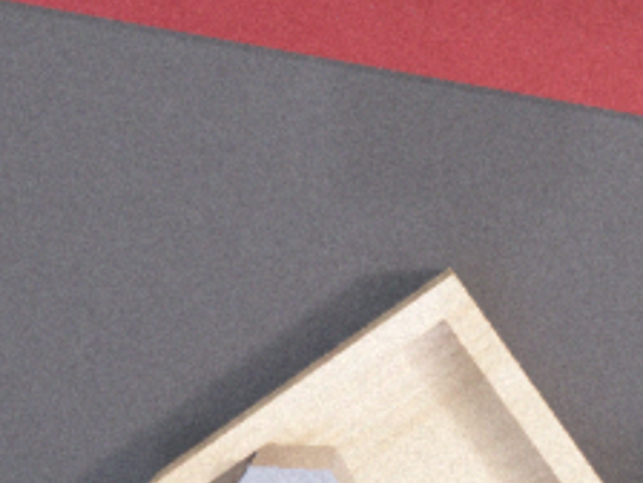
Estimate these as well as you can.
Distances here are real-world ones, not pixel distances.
**Please estimate how far pixel (236, 380) lies from pixel (10, 481). Answer in a sentence.**
Pixel (236, 380) and pixel (10, 481) sit about 6.5 cm from each other.

**Can you estimate how far pixel (167, 194) is from pixel (483, 409)? Answer in a sentence.**
As the crow flies, pixel (483, 409) to pixel (167, 194) is 9.3 cm.

**What's the straight distance from pixel (615, 418) over to pixel (509, 300)? Answer in a sentence.**
distance from pixel (615, 418) to pixel (509, 300) is roughly 4.0 cm

**What's the z-distance of pixel (509, 300) from the camera? Answer in a sentence.**
From the viewpoint of this photo, pixel (509, 300) is 19.9 cm away.

**From this vantage point, how far off is pixel (483, 409)? Answer in a sentence.**
In this image, the depth of pixel (483, 409) is roughly 19.8 cm.

**Estimate the camera's range to pixel (10, 481). Answer in a sentence.**
Pixel (10, 481) sits 21.5 cm from the camera.

**i need the depth for pixel (167, 194)
Answer in a sentence.**
The z-distance from the camera to pixel (167, 194) is 20.5 cm.

